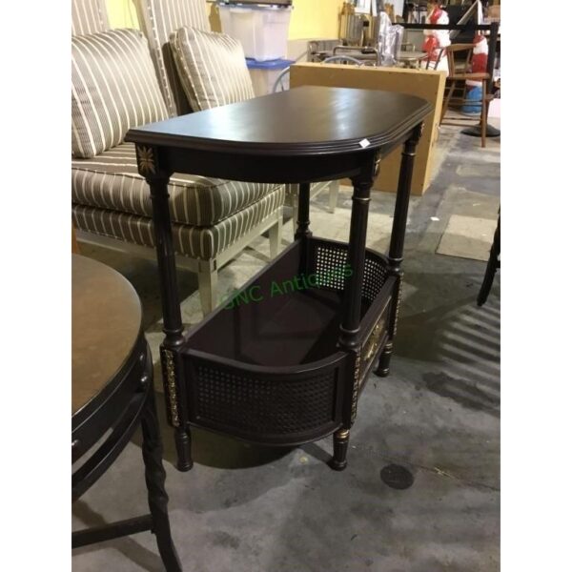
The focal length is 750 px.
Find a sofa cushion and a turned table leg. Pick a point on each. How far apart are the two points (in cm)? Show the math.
Sofa cushion: pixel (180, 232), depth ≈ 207.0 cm
Turned table leg: pixel (168, 302), depth ≈ 159.8 cm
Difference across the image ≈ 18.8 cm
Depth difference = 207.0 − 159.8 = 47.2 cm
Total distance = √(difference across the image² + depth difference²) = √(18.8² + 47.2²) = 50.8 cm
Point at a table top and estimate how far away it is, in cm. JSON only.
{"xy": [294, 123], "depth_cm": 152.5}
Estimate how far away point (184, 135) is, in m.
1.42
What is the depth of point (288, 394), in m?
1.63
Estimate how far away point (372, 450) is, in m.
1.81
